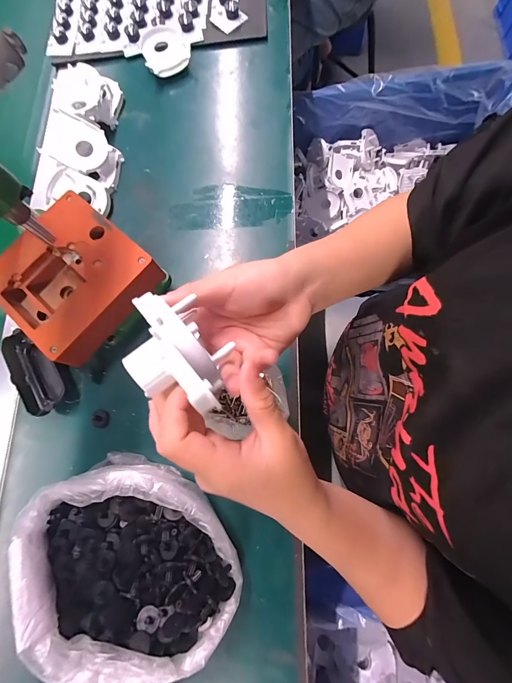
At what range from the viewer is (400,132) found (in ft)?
2.352

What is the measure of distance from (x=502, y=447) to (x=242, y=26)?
671mm

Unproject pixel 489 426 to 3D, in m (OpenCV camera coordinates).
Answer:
(0.136, 0.049, 0.180)

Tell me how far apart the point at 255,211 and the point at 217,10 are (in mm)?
368

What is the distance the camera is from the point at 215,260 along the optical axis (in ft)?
1.339

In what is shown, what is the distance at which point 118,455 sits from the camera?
13.37 inches

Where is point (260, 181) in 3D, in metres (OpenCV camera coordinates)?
(0.006, -0.223, 0.430)

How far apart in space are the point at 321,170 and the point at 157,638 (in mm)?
851

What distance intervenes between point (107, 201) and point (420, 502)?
19.28 inches

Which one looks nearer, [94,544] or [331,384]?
[94,544]

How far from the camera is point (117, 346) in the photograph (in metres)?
0.391

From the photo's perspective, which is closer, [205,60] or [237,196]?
[237,196]

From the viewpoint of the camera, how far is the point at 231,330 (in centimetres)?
23.6

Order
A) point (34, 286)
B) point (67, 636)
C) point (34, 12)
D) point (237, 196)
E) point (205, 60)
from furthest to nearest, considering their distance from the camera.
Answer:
point (34, 12)
point (205, 60)
point (237, 196)
point (34, 286)
point (67, 636)

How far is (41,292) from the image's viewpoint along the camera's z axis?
1.214 ft

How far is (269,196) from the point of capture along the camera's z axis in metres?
0.423

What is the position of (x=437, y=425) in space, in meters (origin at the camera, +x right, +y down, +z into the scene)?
(0.119, 0.055, 0.202)

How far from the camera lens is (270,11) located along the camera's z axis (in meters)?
0.500

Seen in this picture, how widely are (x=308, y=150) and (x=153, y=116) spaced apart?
1.278 feet

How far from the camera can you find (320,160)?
72.9 centimetres

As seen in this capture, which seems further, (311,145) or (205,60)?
(311,145)

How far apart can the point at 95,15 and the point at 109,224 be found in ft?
1.468

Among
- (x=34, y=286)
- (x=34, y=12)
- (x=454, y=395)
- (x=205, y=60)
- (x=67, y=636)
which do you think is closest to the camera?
(x=454, y=395)
